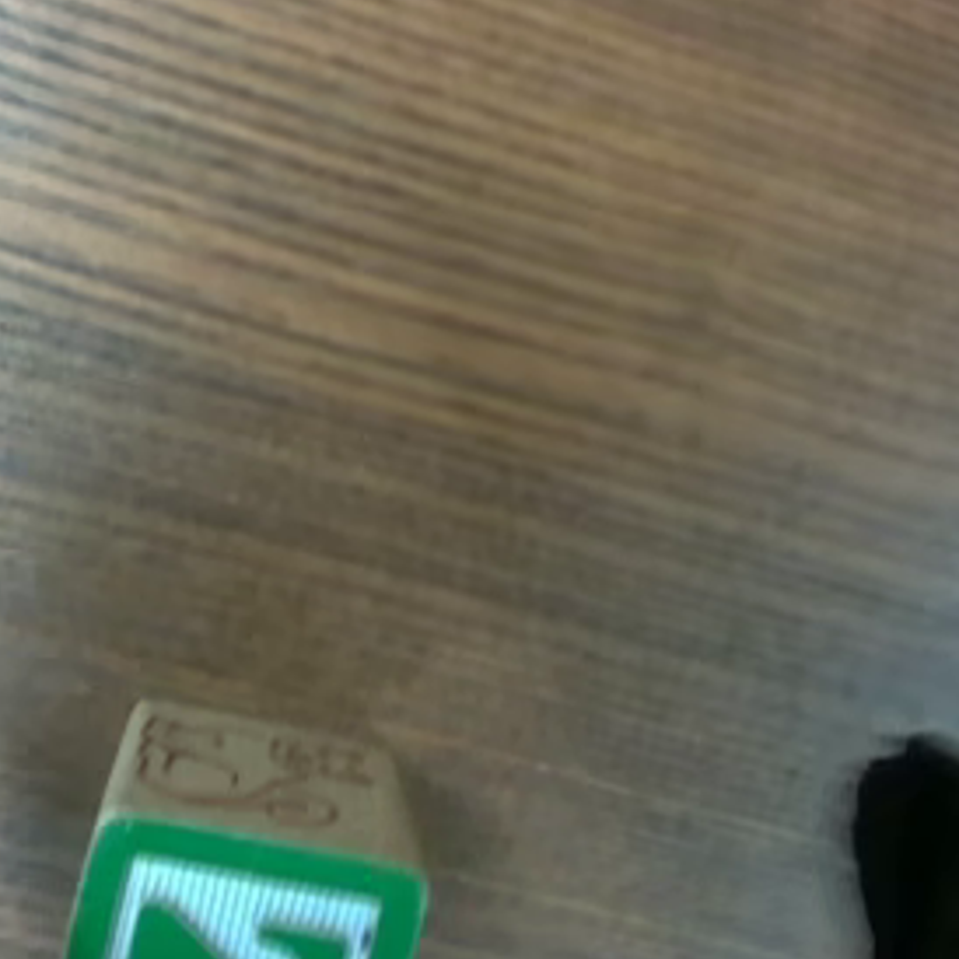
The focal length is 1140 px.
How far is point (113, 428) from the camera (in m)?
0.125
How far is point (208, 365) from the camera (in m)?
0.126
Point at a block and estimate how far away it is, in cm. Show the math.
Location: (250, 901)
Edges: (89, 856), (422, 923)
Apparent size = √((422 − 89)² + (923 − 856)²) = 340 px
Actual size ≈ 2.9 cm
Distance = focal length × actual size ÷ apparent size = 1140 × 2.9 ÷ 340 = 9.7 cm
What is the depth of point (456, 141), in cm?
12.7
